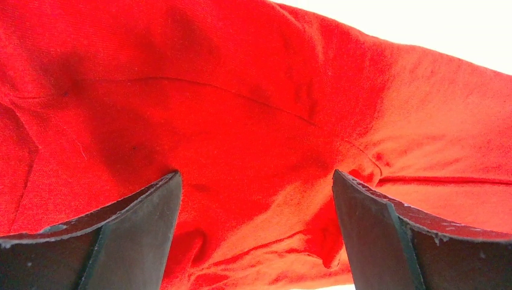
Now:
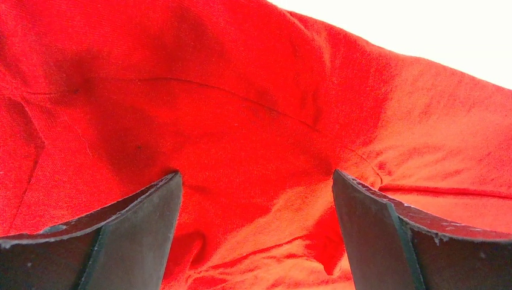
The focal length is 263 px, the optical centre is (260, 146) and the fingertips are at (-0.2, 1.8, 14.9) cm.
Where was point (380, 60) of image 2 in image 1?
[374, 49]
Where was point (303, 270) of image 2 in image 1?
[306, 263]
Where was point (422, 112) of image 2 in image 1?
[421, 100]
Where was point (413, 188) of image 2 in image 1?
[413, 178]
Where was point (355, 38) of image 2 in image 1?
[348, 29]
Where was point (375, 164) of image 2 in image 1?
[373, 155]
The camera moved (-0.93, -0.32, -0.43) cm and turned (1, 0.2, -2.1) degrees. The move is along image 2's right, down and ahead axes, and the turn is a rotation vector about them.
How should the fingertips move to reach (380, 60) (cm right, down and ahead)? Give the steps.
Same point in image 1: (374, 49)
Lens distortion: small
Without the rotation = (374, 49) rotated by (-1, -0.2, 2.1) degrees = (376, 59)
Disparity in x = 376 − 380 = -4 px, too small to triangulate
Depth ≈ 15.7 cm
Right of the camera = (x − centre x) × depth ÷ focal length = (380 − 260) × 15.7 ÷ 263 = 7.2 cm
Down from the camera = (y − centre y) × depth ÷ focal length = (60 − 146) × 15.7 ÷ 263 = -5.1 cm
Offset = (right, down, depth) − fingertips = (7.2, -5.1, 15.7) − (-0.2, 1.8, 14.9) = (7.4, -6.9, 0.8) cm
Is that point where the fingertips would close? no
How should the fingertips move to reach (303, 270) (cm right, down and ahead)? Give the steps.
Same point in image 1: (306, 263)
Lens distortion: small
Without the rotation = (306, 263) rotated by (-1, -0.2, 2.1) degrees = (301, 270)
Disparity in x = 301 − 303 = -2 px, too small to triangulate
Depth ≈ 22.7 cm
Right of the camera = (x − centre x) × depth ÷ focal length = (303 − 260) × 22.7 ÷ 263 = 3.7 cm
Down from the camera = (y − centre y) × depth ÷ focal length = (270 − 146) × 22.7 ÷ 263 = 10.7 cm
Offset = (right, down, depth) − fingertips = (3.7, 10.7, 22.7) − (-0.2, 1.8, 14.9) = (3.9, 8.9, 7.8) cm
Is that point where the fingertips would close? no
